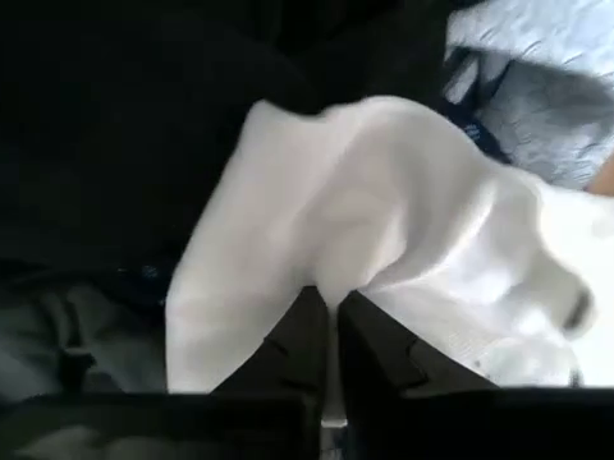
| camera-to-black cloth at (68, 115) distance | 11.5 cm |
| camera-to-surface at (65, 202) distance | 11.9 cm |
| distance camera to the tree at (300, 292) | not in the image |
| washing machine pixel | no washing machine in view |
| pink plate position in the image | not in frame |
